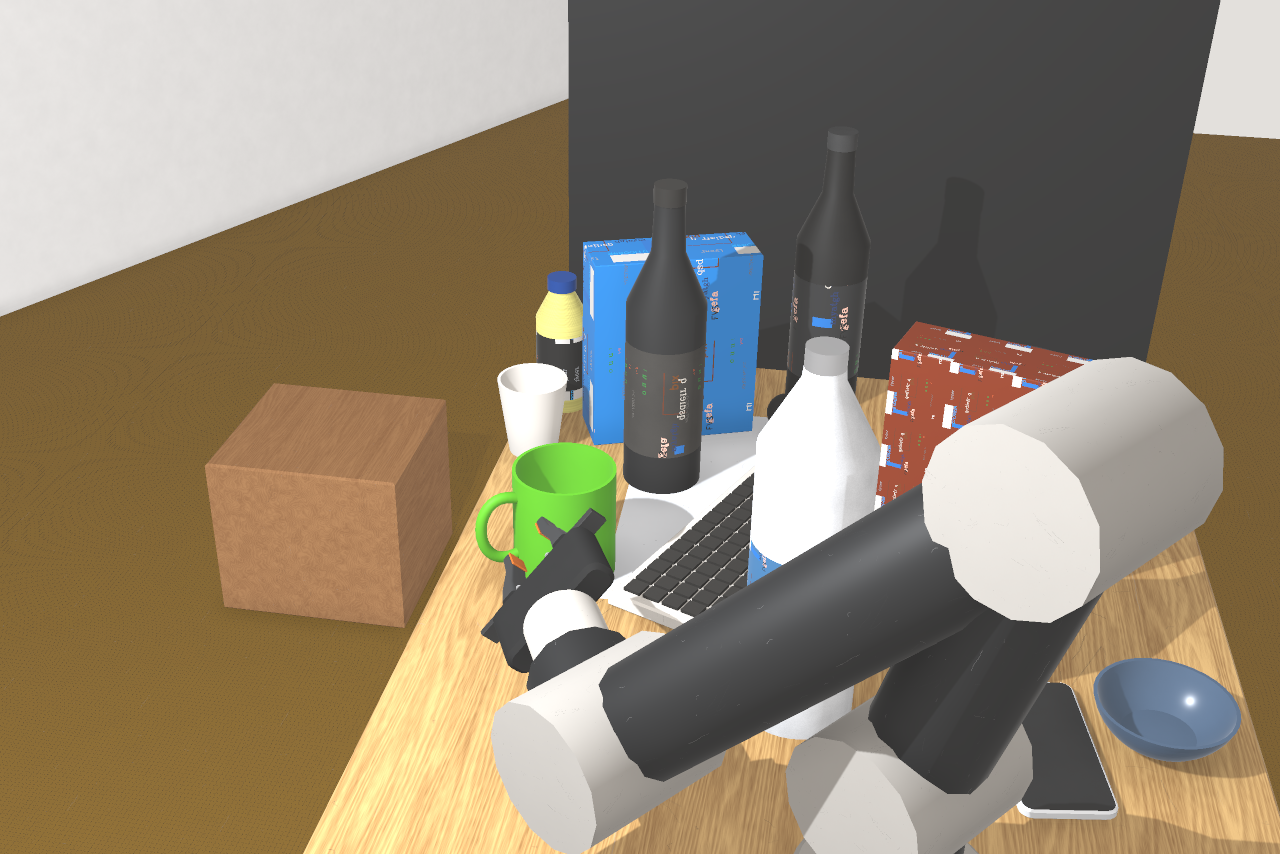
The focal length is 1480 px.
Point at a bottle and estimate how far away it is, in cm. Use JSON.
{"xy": [831, 263], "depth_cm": 150.0}
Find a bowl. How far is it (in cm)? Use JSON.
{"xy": [1165, 709], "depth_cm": 116.0}
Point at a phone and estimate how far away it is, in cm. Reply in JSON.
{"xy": [1064, 762], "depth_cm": 110.0}
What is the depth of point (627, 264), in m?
1.428
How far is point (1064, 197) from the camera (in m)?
1.677
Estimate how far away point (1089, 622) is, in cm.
126.8
